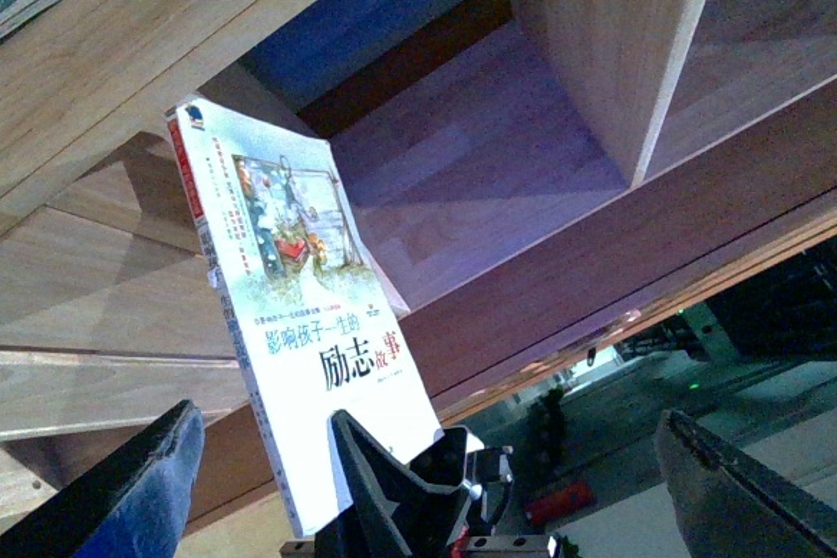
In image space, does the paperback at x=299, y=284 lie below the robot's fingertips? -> No
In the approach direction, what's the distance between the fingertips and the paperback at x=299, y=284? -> Approx. 18.3 cm
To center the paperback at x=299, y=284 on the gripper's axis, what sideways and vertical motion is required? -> Left 4.8 cm, down 6.8 cm
